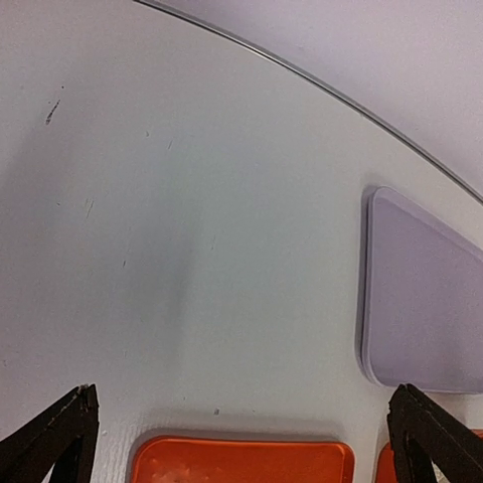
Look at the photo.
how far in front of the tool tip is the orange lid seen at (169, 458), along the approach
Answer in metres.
0.048 metres.
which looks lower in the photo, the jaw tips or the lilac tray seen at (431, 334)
The jaw tips.
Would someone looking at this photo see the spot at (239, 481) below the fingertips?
Yes.
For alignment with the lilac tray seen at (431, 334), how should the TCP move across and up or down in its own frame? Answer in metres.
0.216 metres to the right, 0.163 metres down.
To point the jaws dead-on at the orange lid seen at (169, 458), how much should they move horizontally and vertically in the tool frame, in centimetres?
4.9 centimetres to the left, 12.9 centimetres down.
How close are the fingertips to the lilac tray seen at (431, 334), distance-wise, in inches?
13.3 inches.
